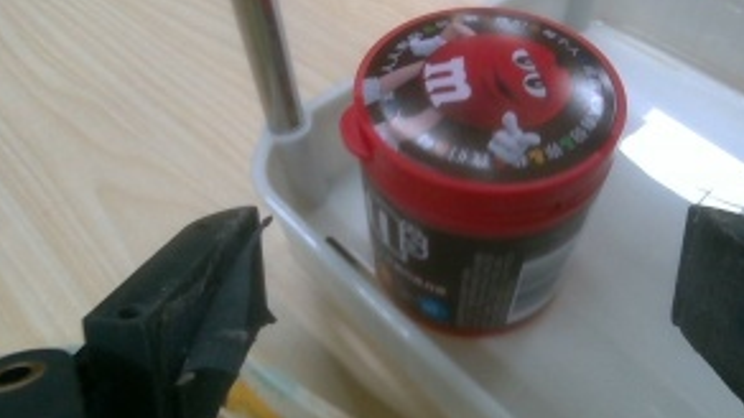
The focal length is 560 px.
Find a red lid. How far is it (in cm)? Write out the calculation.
Pixel: (485, 115)
Edges: (358, 78), (610, 162)
Span in pixels = √((610 − 358)² + (162 − 78)²) = 266 px
Actual span ≈ 6.2 cm
Distance = focal length × actual span ÷ span in pixels = 560 × 6.2 ÷ 266 = 13.1 cm
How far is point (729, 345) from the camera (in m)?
0.084
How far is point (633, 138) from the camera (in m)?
0.236
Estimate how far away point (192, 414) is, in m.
0.070
